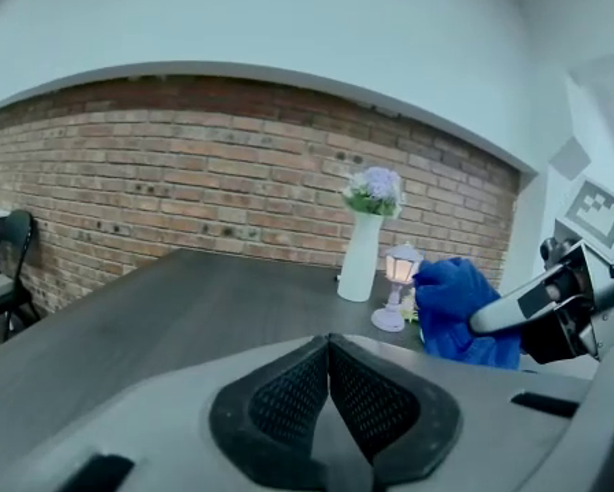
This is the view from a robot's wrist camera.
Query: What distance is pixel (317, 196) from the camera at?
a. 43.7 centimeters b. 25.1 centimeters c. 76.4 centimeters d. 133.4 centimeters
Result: c
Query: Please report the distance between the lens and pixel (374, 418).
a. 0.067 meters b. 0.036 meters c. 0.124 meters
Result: a
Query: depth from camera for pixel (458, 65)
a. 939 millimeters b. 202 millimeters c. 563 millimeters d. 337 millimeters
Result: c
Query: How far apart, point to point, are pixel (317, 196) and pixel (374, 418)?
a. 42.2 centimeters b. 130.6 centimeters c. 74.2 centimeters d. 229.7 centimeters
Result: c
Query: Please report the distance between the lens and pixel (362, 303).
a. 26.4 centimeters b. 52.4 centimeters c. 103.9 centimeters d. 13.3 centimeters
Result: b
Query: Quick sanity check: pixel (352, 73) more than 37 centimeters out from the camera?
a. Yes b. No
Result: a
